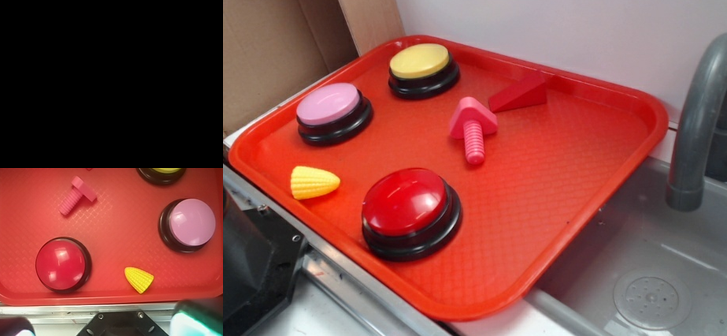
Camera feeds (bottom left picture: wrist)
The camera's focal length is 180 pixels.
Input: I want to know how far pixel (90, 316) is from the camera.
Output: approximately 279 millimeters
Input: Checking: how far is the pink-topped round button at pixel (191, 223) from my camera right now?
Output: approximately 275 millimeters
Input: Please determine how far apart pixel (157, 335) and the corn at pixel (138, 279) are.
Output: approximately 82 millimeters
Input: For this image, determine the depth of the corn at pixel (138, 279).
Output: approximately 270 millimeters
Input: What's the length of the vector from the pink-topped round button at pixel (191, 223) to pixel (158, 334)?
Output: approximately 170 millimeters
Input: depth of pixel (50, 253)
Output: approximately 255 millimeters
